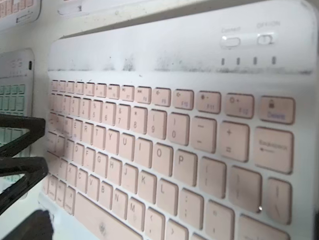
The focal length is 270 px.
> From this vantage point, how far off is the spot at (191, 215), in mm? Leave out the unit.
142
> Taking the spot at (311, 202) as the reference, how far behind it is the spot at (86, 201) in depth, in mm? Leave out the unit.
109
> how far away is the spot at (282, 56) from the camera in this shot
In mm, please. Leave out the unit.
104
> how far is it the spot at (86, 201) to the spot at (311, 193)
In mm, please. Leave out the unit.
157
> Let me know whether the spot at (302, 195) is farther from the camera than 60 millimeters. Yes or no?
yes
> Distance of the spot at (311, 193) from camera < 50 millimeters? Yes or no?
no
